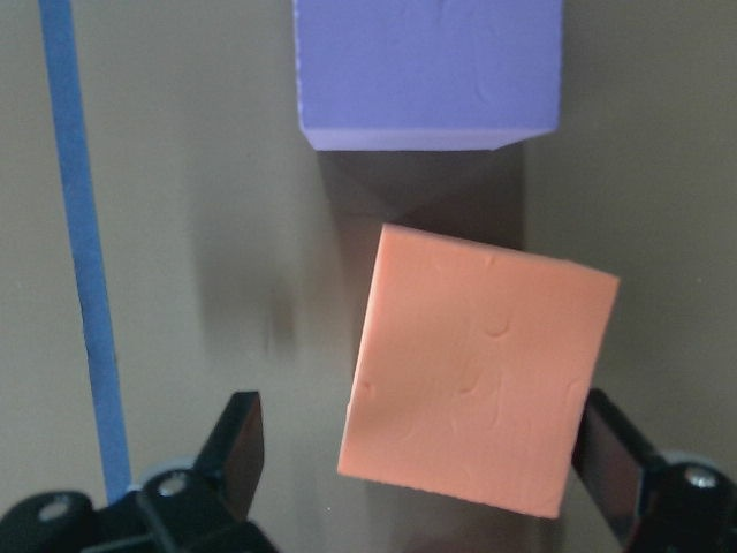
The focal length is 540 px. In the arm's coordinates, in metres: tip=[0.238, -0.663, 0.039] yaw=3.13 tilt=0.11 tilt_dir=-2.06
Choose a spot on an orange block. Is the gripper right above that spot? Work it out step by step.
Orange block: at (481, 339)
Going straight down, the gripper lands at: (416, 405)
Error right in the picture ≈ 0.015 m
Error up in the picture ≈ 0.024 m
Picture right, in the arm's axes = (cos(yaw), sin(yaw)) = (cos(3.13), sin(3.13)) = (-1.000, 0.012)
Picture up, in the arm's axes = (-sin(yaw), cos(yaw)) = (-0.012, -1.000)
Move = error right * picture right + error up * picture up = 0.015 * (-1.000, 0.012) + 0.024 * (-0.012, -1.000) = (-0.015, -0.024) m
Target = tip + move = (0.238, -0.663) + (-0.015, -0.024) = (0.223, -0.687) m
Length of the move = sqrt((-0.015)^2 + (-0.024)^2) = 0.028 m
Lined up (within 0.02 m)? 0.028 >= 0.02, so no
